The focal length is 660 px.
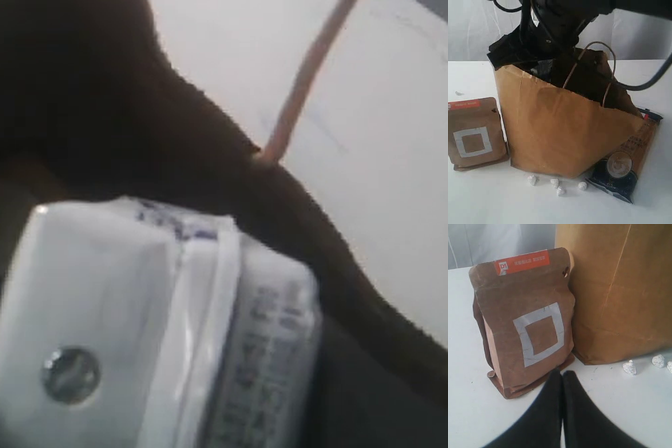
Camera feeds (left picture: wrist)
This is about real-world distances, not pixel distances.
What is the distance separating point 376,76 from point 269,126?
11.0cm

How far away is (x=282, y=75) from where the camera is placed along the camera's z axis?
1.679 ft

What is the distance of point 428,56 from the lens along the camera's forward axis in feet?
1.849

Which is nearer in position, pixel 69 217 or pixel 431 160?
pixel 69 217

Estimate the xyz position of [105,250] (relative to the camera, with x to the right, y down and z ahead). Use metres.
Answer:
(-0.017, 0.004, 0.093)

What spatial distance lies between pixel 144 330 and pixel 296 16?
0.488 metres

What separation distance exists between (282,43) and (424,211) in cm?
16.7

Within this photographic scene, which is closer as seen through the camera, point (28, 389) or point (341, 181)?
point (28, 389)

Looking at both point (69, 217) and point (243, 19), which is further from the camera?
point (243, 19)

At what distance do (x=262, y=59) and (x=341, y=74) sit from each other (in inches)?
2.58

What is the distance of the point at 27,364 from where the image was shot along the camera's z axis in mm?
90

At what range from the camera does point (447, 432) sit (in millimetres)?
83

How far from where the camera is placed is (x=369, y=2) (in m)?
0.570

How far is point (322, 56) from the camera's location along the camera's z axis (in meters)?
0.529

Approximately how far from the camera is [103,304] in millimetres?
92

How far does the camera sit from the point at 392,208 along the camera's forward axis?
49.4cm

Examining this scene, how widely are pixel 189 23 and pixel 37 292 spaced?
0.443 metres

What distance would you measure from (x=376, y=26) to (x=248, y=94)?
14.5cm

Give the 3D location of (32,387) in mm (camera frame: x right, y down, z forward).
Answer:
(-26, 22, 89)

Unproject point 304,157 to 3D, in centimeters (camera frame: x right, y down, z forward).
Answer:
(5.8, -4.9, 48.9)

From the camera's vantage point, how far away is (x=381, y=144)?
51.4 centimetres
